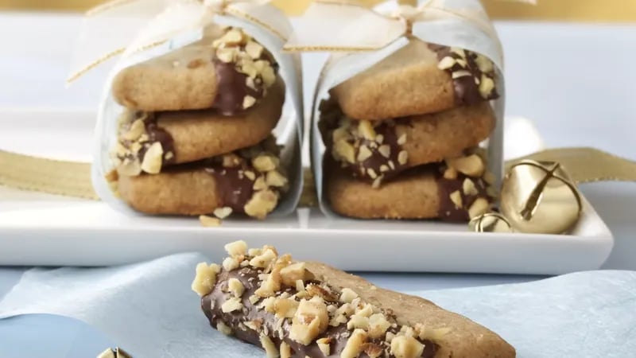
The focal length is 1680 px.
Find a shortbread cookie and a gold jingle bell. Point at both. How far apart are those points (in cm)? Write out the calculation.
Shortbread cookie: at (211, 185), depth ≈ 62.8 cm
Gold jingle bell: at (540, 198), depth ≈ 61.3 cm
Offset across the image ≈ 12.1 cm
Depth offset = 62.8 − 61.3 = 1.5 cm
Total distance = √(offset across the image² + depth offset²) = √(12.1² + 1.5²) = 12.2 cm
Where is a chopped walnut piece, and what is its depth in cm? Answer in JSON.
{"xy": [309, 321], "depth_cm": 49.8}
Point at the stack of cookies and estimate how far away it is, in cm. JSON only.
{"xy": [200, 130], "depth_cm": 61.7}
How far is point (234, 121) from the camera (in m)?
0.619
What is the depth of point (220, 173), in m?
0.628
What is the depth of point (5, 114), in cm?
75.6
